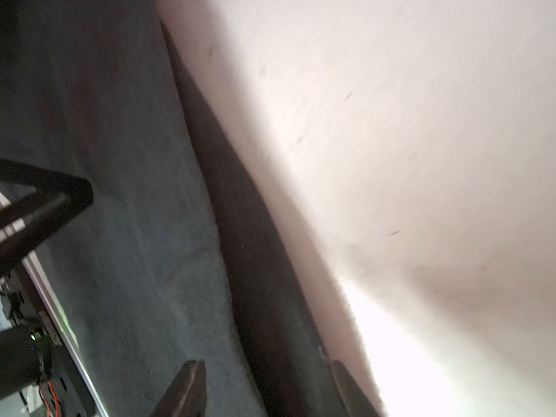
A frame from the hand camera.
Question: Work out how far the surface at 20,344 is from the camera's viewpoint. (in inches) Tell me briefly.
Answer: 10.8 inches or so.

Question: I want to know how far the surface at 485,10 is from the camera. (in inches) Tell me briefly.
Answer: Close to 4.2 inches.

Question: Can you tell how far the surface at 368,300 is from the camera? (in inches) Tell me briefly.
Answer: 5.1 inches from the camera.

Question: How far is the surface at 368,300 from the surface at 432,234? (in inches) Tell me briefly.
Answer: It comes to 1.6 inches.

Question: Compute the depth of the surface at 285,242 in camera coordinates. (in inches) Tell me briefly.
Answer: I'd estimate 5.8 inches.

